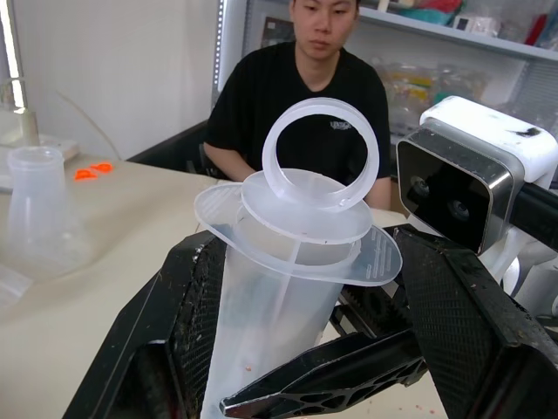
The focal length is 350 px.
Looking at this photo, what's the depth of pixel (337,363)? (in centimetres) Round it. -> 10 cm
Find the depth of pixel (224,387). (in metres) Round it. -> 0.12 m
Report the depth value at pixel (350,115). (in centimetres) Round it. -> 10 cm
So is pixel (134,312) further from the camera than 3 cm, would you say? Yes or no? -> Yes
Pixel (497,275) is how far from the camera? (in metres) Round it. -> 0.13 m
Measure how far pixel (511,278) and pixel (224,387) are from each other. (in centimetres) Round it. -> 14 cm
